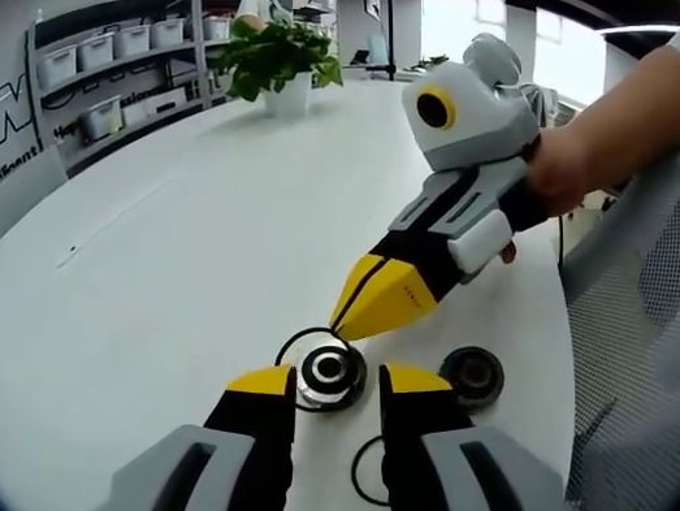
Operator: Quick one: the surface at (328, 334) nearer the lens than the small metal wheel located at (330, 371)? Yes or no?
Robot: No.
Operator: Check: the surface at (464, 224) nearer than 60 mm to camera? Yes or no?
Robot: No.
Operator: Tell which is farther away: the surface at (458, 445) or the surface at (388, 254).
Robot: The surface at (388, 254).
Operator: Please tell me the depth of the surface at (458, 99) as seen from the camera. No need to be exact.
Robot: 123 mm.
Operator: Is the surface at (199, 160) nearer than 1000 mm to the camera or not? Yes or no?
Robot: Yes.
